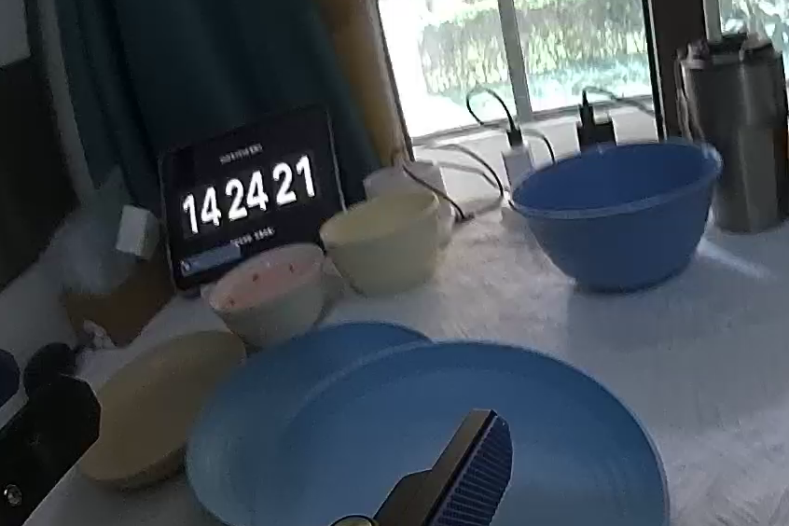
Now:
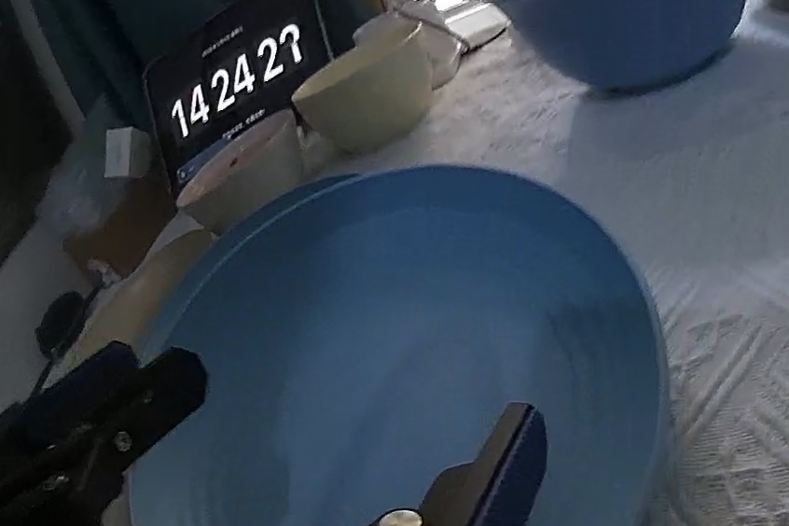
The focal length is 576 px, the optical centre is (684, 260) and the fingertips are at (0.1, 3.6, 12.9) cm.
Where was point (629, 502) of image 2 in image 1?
out of view
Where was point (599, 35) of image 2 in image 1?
[596, 255]
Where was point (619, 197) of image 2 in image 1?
[613, 374]
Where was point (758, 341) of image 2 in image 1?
[714, 476]
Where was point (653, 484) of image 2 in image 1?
out of view
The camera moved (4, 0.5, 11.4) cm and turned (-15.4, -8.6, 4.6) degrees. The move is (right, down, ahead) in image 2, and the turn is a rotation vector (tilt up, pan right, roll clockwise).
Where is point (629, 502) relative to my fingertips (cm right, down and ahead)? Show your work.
In image 1: out of view, so can't triangulate
Estimated depth ≈ 12.1 cm
Right of the camera ≈ -1.2 cm
Down from the camera ≈ 5.4 cm
From the fingertips = (right, down, depth) − fingertips = (-1.2, 5.4, 12.1) − (0.1, 3.6, 12.9) = (-1.3, 1.8, -0.8) cm
Between the fingers? maybe
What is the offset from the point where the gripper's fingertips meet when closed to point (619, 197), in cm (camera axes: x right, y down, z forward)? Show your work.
In image 1: (613, 374)
Lens distortion: small
With the camera's turn undone = (613, 374) rotated by (15.4, 8.6, -4.6) degrees = (704, 219)
Disparity in x = 704 − 619 = 85 px
Pixels from centre = 704 − 684 = 20 px
Depth = (focal length × move right − pixels from centre × move ahead) / disparity = (576 × 4 − 20 × 11.4) / 85 = (2304 − 228) / 85 = 2076 / 85 = 24.4 cm
Right of the camera = (x − centre x) × depth / focal length = (619 − 684) × 24.4 / 576 = -2.8 cm
Down from the camera = (y − centre y) × depth / focal length = (197 − 260) × 24.4 / 576 = -2.7 cm
From the fingertips = (right, down, depth) − fingertips = (-2.8, -2.7, 24.4) − (0.1, 3.6, 12.9) = (-2.9, -6.3, 11.5) cm
Between the fingers? no
